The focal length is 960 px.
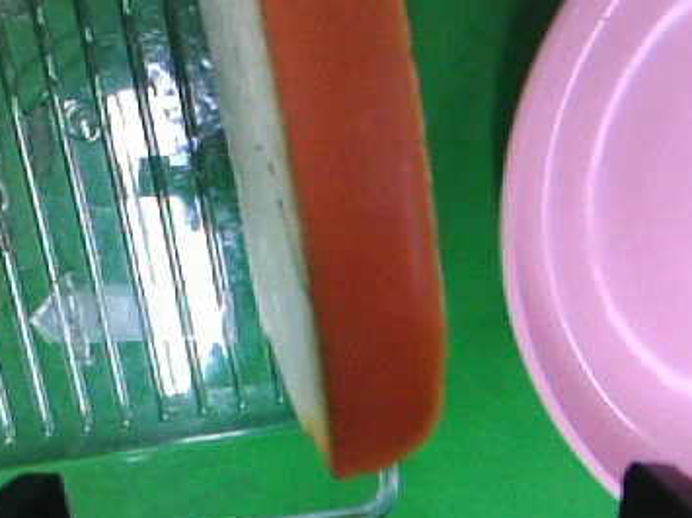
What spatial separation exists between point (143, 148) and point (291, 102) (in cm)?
14.4

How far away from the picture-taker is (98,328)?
10.40 inches

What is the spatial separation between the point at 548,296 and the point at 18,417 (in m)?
0.150

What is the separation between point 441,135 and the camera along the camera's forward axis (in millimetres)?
259

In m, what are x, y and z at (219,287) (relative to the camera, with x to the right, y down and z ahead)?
(-0.035, 0.008, 0.263)

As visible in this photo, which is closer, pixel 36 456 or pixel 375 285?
pixel 375 285

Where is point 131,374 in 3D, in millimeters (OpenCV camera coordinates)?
(-60, 32, 268)

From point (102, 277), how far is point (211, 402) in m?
0.046

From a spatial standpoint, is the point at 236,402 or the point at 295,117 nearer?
the point at 295,117

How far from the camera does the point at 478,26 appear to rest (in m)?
0.253

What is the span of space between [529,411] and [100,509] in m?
0.127

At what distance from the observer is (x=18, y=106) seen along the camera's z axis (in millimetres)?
252

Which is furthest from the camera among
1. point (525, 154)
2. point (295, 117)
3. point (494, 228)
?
point (494, 228)

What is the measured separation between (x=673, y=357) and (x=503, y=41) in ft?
0.325

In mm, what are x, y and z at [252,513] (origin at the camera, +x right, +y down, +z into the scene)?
(-27, 74, 279)

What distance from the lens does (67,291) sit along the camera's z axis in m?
0.262

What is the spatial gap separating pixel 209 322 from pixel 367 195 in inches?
6.00

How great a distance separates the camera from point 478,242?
0.265 metres

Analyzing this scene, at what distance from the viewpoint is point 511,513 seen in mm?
284

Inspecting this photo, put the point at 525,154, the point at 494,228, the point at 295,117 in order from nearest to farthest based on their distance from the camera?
1. the point at 295,117
2. the point at 525,154
3. the point at 494,228

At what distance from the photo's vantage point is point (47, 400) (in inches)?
10.56

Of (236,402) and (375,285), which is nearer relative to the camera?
(375,285)

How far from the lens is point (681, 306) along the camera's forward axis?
0.875 feet
